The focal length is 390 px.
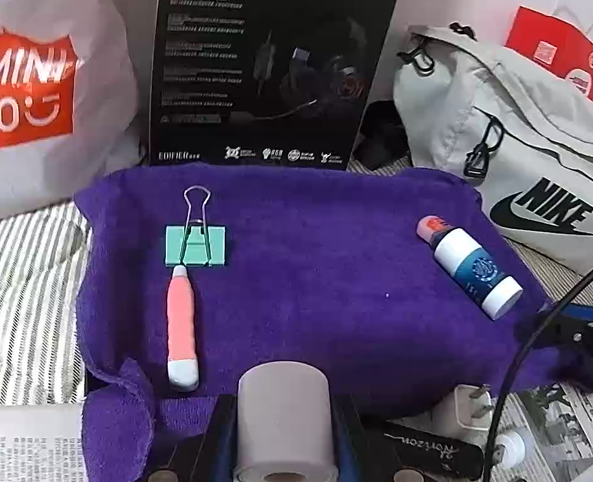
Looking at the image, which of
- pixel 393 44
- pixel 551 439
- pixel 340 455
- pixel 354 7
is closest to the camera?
pixel 340 455

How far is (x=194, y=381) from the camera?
185 mm

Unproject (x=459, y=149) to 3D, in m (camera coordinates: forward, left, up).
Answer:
(0.364, -0.164, 0.098)

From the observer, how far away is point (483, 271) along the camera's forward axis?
280 mm

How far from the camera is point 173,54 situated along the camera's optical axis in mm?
295

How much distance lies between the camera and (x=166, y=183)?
0.293 m

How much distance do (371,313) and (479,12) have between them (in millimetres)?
458

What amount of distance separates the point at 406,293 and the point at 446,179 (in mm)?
157

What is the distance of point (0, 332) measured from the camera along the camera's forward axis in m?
0.191

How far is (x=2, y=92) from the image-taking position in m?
0.196

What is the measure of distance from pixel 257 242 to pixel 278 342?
93 millimetres

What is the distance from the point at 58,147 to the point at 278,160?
21.6cm

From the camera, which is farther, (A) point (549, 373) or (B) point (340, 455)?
(A) point (549, 373)

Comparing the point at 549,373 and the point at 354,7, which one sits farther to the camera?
the point at 354,7

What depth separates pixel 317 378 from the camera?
0.350ft

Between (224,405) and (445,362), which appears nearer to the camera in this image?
(224,405)

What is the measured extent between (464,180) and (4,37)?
16.39 inches

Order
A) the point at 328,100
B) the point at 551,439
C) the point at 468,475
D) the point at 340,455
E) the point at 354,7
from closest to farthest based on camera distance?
the point at 340,455 < the point at 468,475 < the point at 551,439 < the point at 354,7 < the point at 328,100

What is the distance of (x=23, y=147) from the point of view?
0.229 meters

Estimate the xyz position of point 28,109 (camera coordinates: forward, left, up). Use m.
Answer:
(0.210, 0.179, 0.100)

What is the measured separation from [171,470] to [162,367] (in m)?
0.133

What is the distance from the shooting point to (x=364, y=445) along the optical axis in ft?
0.277

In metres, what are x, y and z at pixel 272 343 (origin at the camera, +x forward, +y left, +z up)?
(0.225, 0.014, -0.061)
